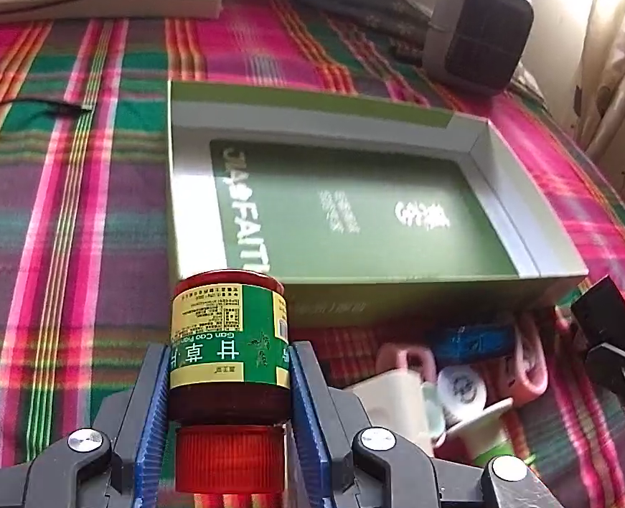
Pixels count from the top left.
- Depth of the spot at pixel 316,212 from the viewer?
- 0.242 meters
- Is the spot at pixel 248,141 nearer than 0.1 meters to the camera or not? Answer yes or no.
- no
